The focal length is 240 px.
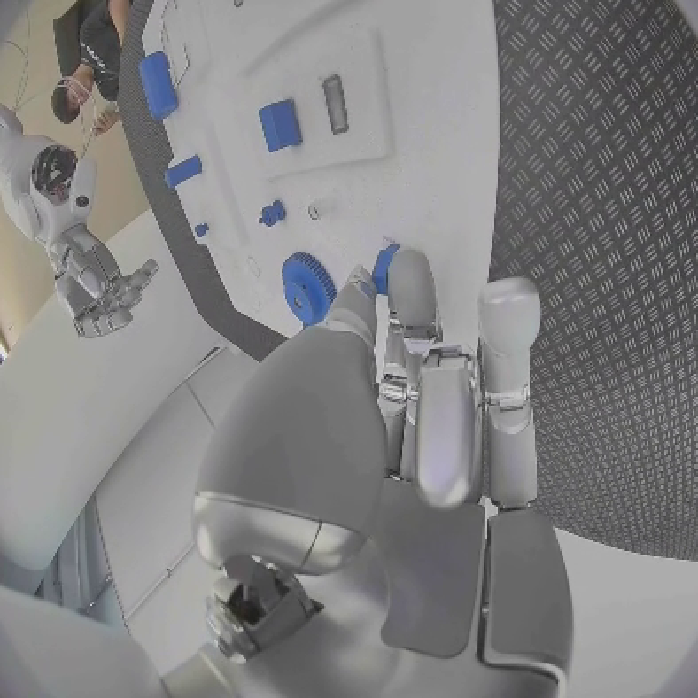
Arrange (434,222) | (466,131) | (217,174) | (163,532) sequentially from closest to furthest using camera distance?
1. (466,131)
2. (434,222)
3. (217,174)
4. (163,532)

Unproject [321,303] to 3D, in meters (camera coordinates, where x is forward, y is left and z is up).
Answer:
(0.192, 0.022, 0.029)

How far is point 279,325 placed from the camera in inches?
12.28

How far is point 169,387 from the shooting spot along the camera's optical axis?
1.102 m

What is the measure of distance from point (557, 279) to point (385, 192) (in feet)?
0.321

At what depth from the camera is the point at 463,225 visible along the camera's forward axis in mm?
104

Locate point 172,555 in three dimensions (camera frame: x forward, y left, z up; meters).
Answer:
(0.809, 0.837, -0.785)

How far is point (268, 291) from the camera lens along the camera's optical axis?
10.91 inches

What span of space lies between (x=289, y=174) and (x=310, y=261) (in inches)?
2.21

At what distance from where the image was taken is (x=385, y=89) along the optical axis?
0.085 meters

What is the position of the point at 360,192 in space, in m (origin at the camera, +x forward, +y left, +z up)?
(0.128, -0.006, 0.073)

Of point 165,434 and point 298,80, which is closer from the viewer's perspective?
point 298,80

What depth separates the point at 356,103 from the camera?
92 millimetres

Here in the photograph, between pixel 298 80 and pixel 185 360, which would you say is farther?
pixel 185 360

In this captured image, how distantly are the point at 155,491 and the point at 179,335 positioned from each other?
73.8 centimetres

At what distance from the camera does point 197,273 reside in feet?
1.554

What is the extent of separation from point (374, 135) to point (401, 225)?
4.3 cm

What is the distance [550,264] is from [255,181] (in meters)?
0.214

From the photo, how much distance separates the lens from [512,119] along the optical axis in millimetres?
68

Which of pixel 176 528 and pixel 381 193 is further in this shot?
pixel 176 528

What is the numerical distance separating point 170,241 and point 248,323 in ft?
1.161

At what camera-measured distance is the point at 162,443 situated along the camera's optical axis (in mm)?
1247

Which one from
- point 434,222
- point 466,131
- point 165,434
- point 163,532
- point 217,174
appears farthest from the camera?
point 165,434
